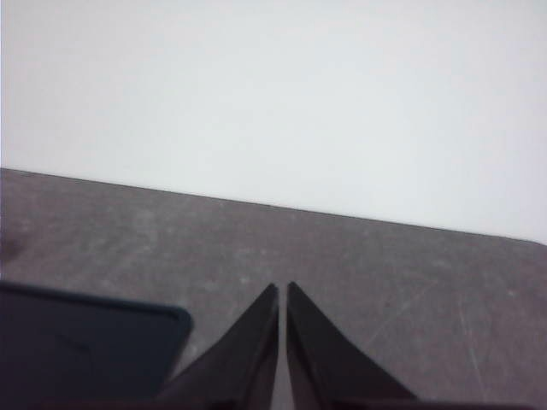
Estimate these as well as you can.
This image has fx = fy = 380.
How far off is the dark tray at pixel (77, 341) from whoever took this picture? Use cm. Around 37.0 cm.
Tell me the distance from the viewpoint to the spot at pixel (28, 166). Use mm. It's roughly 762 mm from the lens.
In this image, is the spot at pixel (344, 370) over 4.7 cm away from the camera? Yes
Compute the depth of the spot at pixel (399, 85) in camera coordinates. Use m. The camera is 0.643 m from the spot at pixel (399, 85).
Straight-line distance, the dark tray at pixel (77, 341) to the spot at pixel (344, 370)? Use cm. Looks like 37.4 cm.
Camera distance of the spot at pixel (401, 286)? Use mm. Approximately 540 mm.
